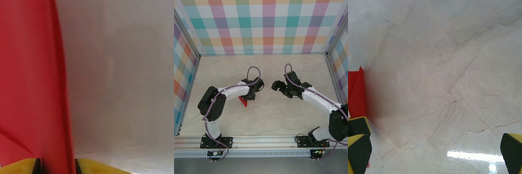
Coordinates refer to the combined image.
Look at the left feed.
Q: Roughly how far is the paper plane at pixel column 24, row 79 from pixel column 17, row 134 in the actual scene? In millimetres, please.
A: Measured in 3D, the distance from the paper plane at pixel column 24, row 79 to pixel column 17, row 134 is 34 millimetres.
Q: What's the camera's distance to the paper plane at pixel column 24, row 79? In millimetres, please.
A: The distance from the camera to the paper plane at pixel column 24, row 79 is 121 millimetres.
Q: the depth at pixel column 97, row 157? In millimetres, please.
A: In camera coordinates, pixel column 97, row 157 has a depth of 123 millimetres.
Q: How much distance separates the camera from pixel column 93, row 81? In millimetres, please.
A: The camera is separated from pixel column 93, row 81 by 116 millimetres.
